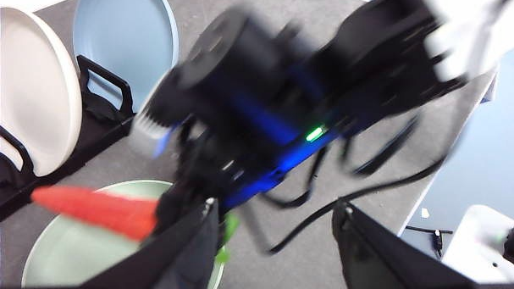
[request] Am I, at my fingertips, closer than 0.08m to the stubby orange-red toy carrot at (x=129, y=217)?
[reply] No
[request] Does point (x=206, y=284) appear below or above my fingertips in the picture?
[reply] Below
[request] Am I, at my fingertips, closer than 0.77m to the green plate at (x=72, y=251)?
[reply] Yes
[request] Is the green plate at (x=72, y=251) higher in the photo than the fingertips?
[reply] No
